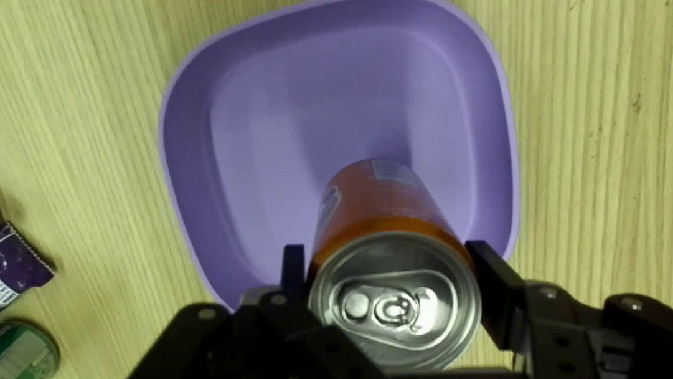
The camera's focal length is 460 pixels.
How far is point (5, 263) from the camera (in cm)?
30.0
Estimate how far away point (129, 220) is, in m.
0.30
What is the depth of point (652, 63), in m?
0.24
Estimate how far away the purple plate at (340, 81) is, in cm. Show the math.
Physical size ≈ 18.8 cm
Opposite edges: (165, 175), (510, 110)
Size in pixels = √((510 - 165)² + (175 - 110)²) = 351 px
Depth = focal length · physical size / size in pixels = 460 · 18.8 / 351 = 24.6 cm
